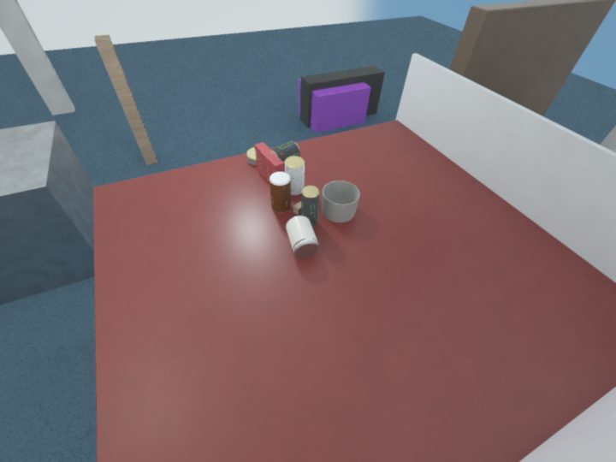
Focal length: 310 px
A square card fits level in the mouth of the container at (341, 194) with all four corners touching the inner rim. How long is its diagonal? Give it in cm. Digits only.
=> 11
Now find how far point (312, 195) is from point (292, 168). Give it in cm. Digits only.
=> 17
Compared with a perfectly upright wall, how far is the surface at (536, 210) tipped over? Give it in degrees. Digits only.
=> 0
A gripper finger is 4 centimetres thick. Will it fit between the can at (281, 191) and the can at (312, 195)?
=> Yes
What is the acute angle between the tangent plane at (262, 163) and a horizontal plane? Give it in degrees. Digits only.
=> 90
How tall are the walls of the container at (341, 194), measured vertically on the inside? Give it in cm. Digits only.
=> 8
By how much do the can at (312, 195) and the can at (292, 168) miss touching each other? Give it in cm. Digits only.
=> 11
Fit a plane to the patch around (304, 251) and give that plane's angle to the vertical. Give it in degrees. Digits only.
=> 0
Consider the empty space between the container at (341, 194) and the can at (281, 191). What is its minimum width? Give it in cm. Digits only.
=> 10
